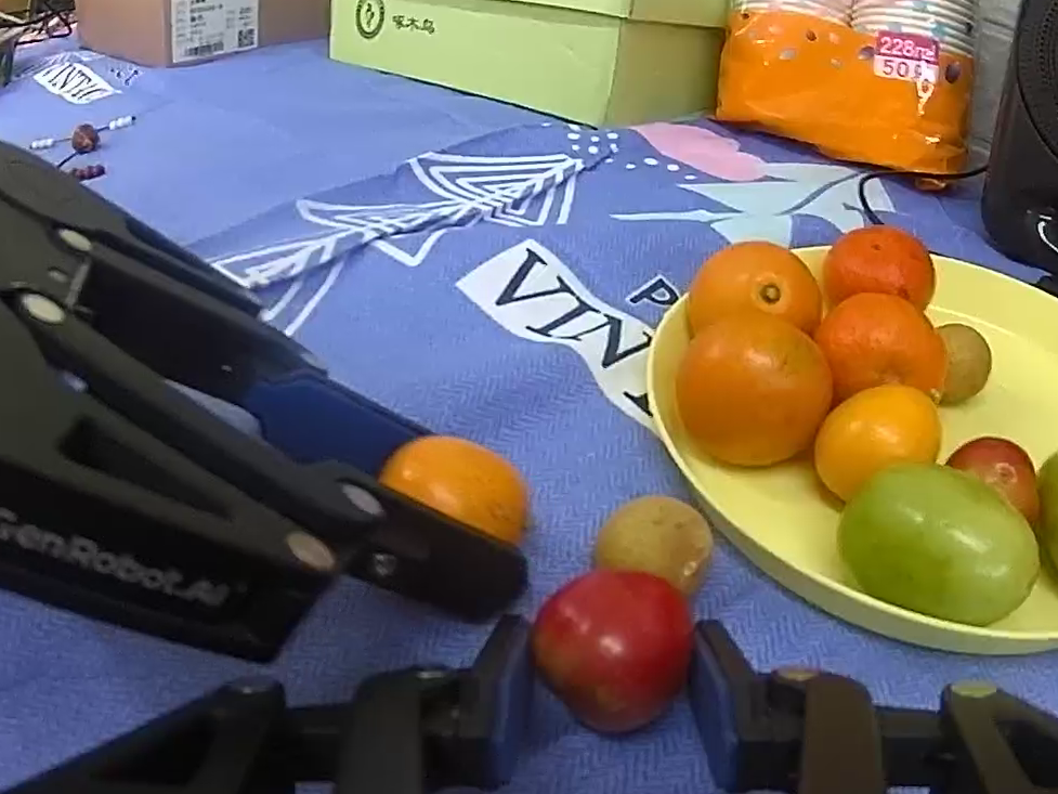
**If this photo were mirrored by mistake, on which side of the green fruit at pixel (931, 542) would the red fruit at pixel (612, 639) appear, right or left?**
Right.

**To grab the red fruit at pixel (612, 639) from the side while staying clear of the green fruit at pixel (931, 542), approach from its left or right side, camera's view?**
Left.

